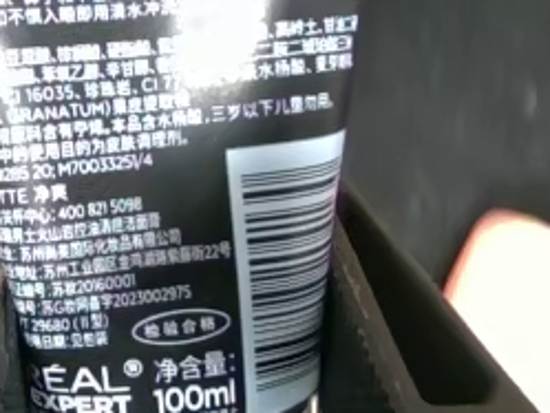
> Give the depth of the spot at <414, 336> relative to the camera. No need to be exact. Tell me briefly.
Depth: 94 millimeters.
> Guess how far the spot at <47, 129> is from the lens. No need to be exact. Tell me briefly.
Around 74 millimeters.
> The spot at <184, 257> and the spot at <511, 102>: which is further from the camera? Tell me briefly.
The spot at <511, 102>.
> Looking at this photo, what's the depth of the dark printed tube near <135, 155>? No need to be exact. Tell me briefly.
77 millimeters, roughly.
> In this picture, how far from the camera is the spot at <336, 131>? No need to be exact. Answer in a sentence.
The spot at <336, 131> sits about 87 millimeters away.
